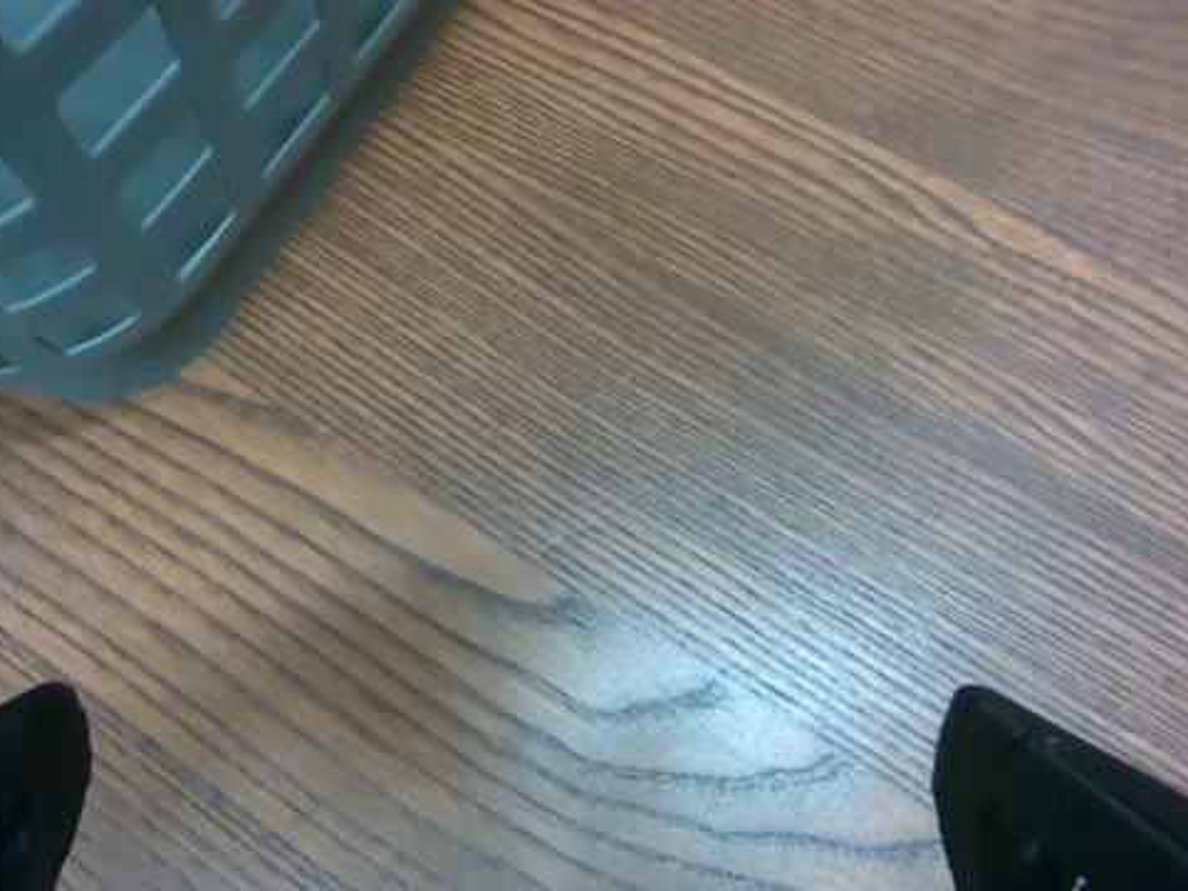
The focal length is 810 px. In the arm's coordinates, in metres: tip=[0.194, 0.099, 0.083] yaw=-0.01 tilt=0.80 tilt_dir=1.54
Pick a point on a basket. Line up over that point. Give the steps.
Basket: at (43, 199)
Spot straight below the gripper: (488, 732)
Gap right in the image ≈ -0.067 m
Gap up in the image ≈ 0.074 m
Image right, in the arm's axes = (cos(yaw), sin(yaw)) = (cos(-0.01), sin(-0.01)) = (1.000, -0.010)
Image up, in the arm's axes = (-sin(yaw), cos(yaw)) = (0.010, 1.000)
Move = gap right * image right + gap up * image up = -0.067 * (1.000, -0.010) + 0.074 * (0.010, 1.000) = (-0.066, 0.075) m
New position = tip + move = (0.194, 0.099) + (-0.066, 0.075) = (0.128, 0.174) m
Distance to move = sqrt((-0.066)^2 + 0.075^2) = 0.100 m
Lined up to begin with (within 0.02 m)? 0.100 >= 0.02, so no
